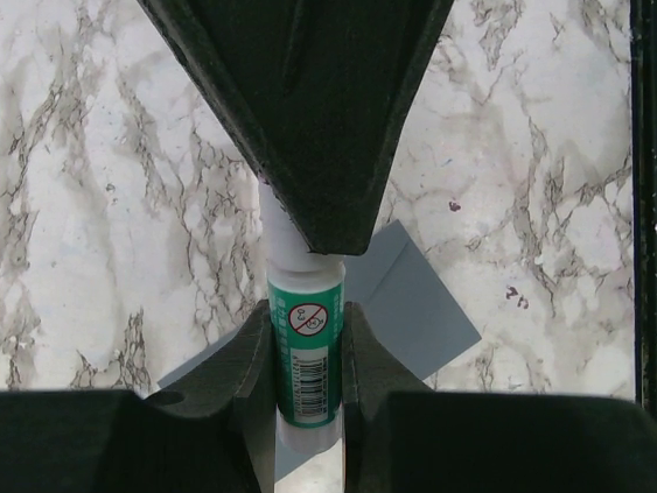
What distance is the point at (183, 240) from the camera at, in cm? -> 36.4 cm.
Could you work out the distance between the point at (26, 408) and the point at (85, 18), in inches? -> 18.3 in.
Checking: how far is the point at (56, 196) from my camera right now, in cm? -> 37.4 cm.
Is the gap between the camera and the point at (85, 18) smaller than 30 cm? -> No.
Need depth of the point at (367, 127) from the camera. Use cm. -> 8.8 cm.
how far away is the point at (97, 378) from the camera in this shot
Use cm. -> 34.8 cm.
